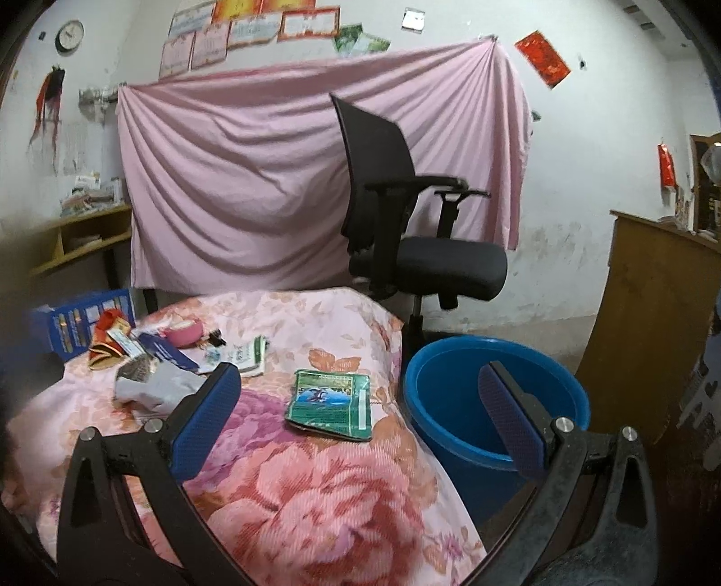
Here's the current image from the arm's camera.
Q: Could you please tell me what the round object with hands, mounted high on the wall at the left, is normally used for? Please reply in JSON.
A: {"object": "wall clock", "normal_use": "telling the time"}
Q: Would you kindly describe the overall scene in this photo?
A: This is an indoor room with pale, somewhat worn walls, where a pink cloth hangs across the back wall beneath some papers. A floral cover in the foreground has various small items scattered on it, with a black chair and a blue tub nearby. The two dark jaws of a gripper reach in from the bottom of the view.
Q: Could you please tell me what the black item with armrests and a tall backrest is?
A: It is an office chair.
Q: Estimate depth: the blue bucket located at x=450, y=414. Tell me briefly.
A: 17.0 inches.
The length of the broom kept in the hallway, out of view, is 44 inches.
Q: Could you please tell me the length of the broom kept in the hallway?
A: 44 inches
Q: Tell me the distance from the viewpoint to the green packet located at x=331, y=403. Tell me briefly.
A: Estimated at 8.3 inches.
